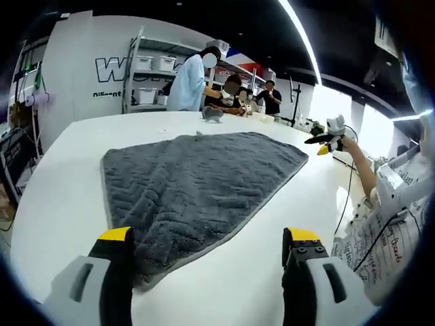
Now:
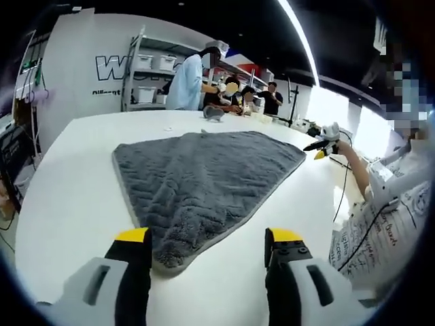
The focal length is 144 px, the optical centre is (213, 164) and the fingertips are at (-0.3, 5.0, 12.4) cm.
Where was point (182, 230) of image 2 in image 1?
[150, 248]
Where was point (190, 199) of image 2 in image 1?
[166, 212]
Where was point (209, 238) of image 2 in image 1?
[183, 256]
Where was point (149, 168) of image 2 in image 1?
[133, 175]
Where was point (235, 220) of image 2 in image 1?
[217, 237]
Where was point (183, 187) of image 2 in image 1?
[164, 196]
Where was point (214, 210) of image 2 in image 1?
[192, 225]
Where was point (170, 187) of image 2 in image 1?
[148, 198]
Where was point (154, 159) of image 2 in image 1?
[141, 165]
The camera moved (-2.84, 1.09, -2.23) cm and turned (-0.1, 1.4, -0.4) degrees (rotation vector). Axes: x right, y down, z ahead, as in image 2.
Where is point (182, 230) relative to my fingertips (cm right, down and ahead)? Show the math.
Same point in image 1: (150, 248)
Lens distortion: too large to triangulate
Depth: about 12.3 cm
Right of the camera: about -3.0 cm
Down from the camera: about 6.3 cm
From the fingertips = (right, down, depth) - fingertips = (-3.0, 6.3, 12.3) - (-0.3, 5.0, 12.4) = (-2.7, 1.3, -0.1) cm
Between the fingers? maybe
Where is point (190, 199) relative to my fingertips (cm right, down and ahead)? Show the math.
Same point in image 1: (166, 212)
Lens distortion: too large to triangulate
Depth: about 17.8 cm
Right of the camera: about -2.9 cm
Down from the camera: about 4.5 cm
From the fingertips = (right, down, depth) - fingertips = (-2.9, 4.5, 17.8) - (-0.3, 5.0, 12.4) = (-2.6, -0.5, 5.4) cm
Between the fingers? no
